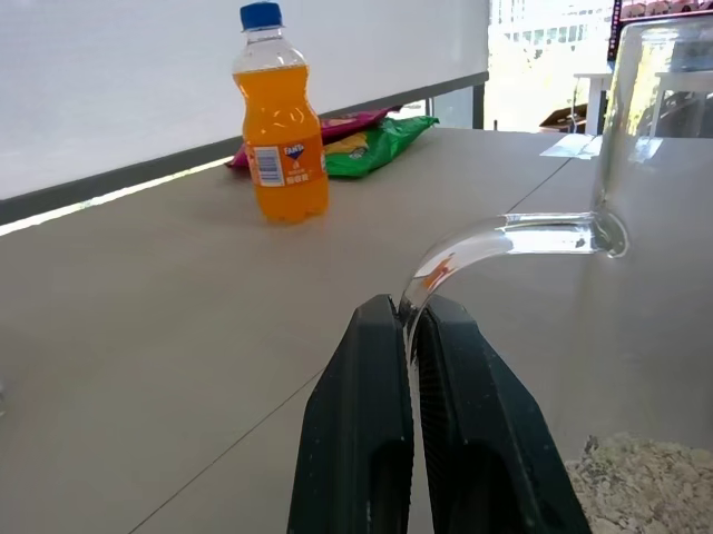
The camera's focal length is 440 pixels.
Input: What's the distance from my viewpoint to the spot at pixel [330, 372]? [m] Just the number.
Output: 0.072
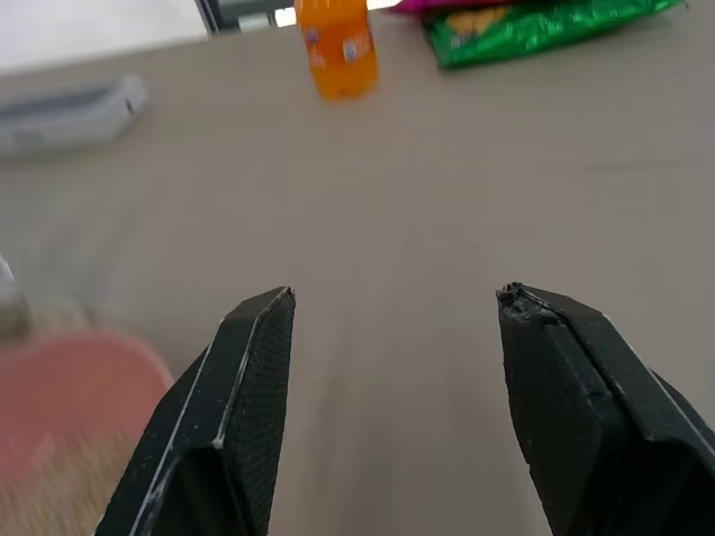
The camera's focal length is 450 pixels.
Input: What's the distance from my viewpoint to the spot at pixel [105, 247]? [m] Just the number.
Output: 0.338
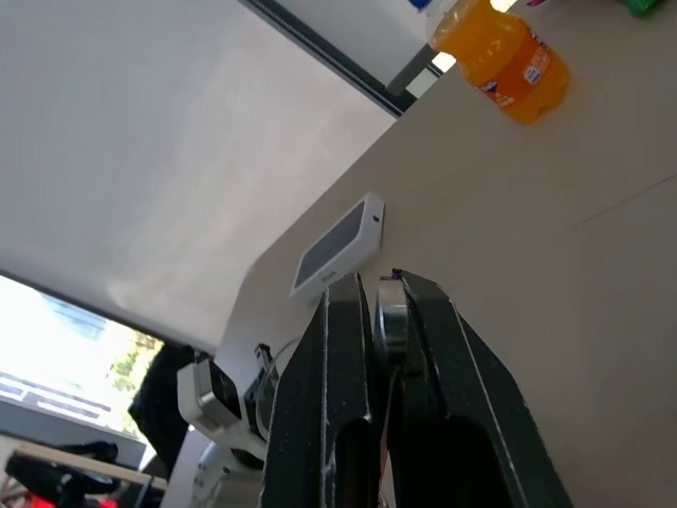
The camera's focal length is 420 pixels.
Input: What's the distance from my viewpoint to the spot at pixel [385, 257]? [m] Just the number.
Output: 0.505
